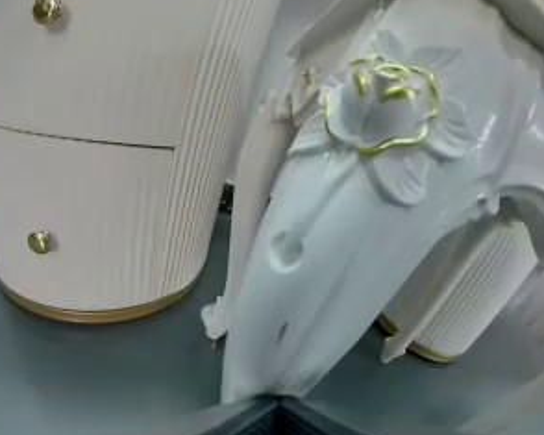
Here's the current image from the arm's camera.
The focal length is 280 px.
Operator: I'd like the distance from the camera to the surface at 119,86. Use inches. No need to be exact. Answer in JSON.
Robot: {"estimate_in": 9}
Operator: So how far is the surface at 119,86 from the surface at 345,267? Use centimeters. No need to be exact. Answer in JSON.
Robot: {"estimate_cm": 25}
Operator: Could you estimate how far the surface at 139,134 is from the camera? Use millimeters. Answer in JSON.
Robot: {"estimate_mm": 252}
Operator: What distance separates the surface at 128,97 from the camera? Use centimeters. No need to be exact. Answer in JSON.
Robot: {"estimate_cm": 23}
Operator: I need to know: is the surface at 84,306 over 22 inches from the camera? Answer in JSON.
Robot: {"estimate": false}
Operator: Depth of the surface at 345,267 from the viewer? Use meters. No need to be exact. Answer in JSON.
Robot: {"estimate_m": 0.09}
